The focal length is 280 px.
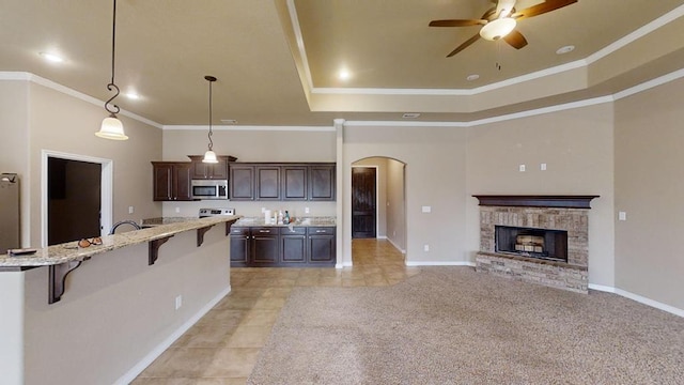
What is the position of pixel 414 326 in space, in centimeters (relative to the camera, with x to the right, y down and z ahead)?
(78, 145, 303)

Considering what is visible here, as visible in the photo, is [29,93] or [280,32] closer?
[280,32]

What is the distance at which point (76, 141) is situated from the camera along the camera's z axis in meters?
4.00

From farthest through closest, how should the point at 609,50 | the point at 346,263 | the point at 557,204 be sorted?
the point at 346,263 > the point at 557,204 > the point at 609,50

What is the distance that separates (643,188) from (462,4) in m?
3.54

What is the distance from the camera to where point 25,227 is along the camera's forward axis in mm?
3367

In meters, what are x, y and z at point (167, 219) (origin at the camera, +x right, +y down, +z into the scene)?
(-3.57, 0.56, 5.71)

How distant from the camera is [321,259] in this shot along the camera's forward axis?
546cm

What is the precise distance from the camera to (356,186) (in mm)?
9320

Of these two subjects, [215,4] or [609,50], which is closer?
[215,4]

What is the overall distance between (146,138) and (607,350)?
24.1 ft

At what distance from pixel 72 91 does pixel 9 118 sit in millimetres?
769

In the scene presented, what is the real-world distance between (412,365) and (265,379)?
1202 millimetres

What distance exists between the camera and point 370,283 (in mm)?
4488

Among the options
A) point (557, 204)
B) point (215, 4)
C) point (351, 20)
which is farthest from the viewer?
point (557, 204)

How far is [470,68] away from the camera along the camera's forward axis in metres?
4.07

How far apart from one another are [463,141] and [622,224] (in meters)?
2.70

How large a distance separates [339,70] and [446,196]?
3229 millimetres

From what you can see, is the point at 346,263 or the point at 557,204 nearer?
the point at 557,204

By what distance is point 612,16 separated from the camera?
115 inches

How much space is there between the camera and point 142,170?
5387mm

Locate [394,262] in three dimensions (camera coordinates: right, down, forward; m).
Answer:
(1.11, 1.47, 5.89)

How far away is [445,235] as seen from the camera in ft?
18.5
